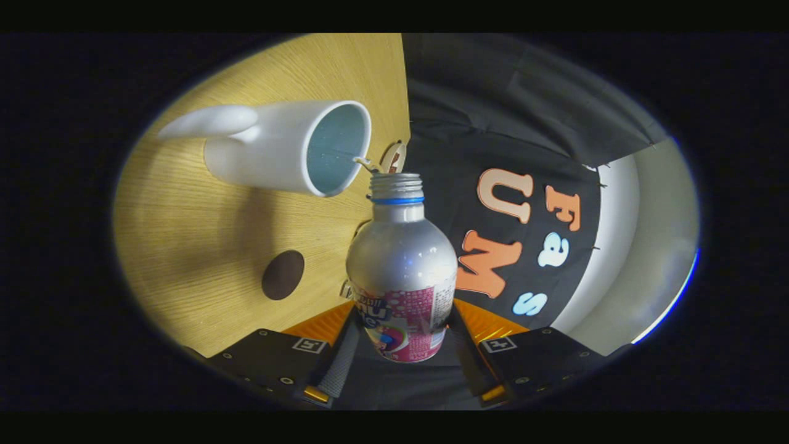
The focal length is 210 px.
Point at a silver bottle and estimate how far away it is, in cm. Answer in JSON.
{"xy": [402, 265], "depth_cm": 9.2}
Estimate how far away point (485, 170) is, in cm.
89.0
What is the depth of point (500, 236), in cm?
84.0
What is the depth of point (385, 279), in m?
0.091
